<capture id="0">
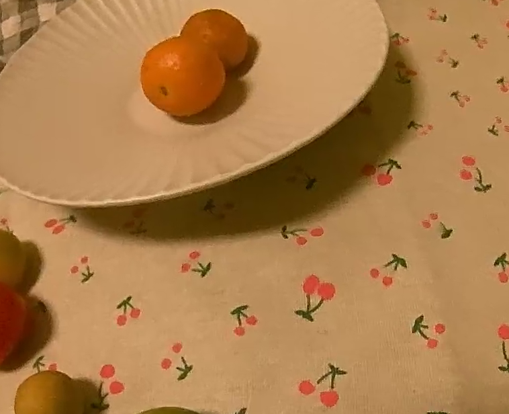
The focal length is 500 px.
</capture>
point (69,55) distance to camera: 11.2 inches.
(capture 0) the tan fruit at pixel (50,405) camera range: 6.2 inches.
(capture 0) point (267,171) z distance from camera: 9.0 inches.
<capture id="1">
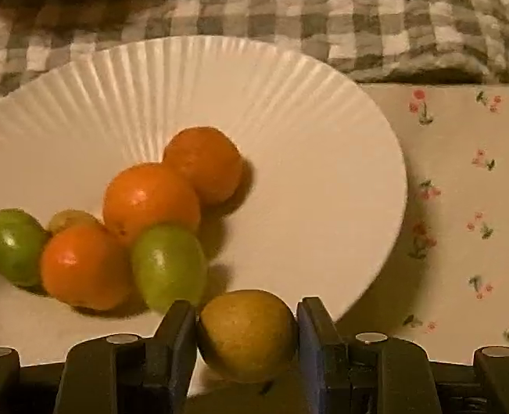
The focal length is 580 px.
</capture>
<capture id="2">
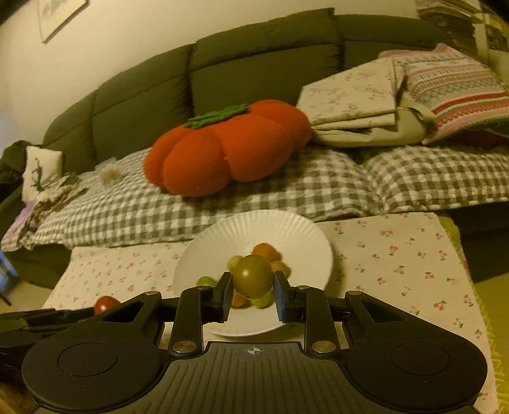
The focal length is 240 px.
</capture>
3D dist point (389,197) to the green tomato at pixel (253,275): 12.7 inches.
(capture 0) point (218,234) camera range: 8.3 inches.
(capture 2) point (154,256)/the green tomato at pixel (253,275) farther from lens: Point (154,256).
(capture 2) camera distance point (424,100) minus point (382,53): -5.5 inches.
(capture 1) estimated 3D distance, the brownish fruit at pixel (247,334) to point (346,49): 8.8 inches.
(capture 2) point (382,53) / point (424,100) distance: 11.2 inches.
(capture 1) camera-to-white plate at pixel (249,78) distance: 11.5 inches.
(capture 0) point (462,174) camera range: 8.3 inches.
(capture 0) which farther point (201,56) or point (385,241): Point (201,56).
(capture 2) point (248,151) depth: 14.7 inches.
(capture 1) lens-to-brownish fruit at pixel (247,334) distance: 5.1 inches.
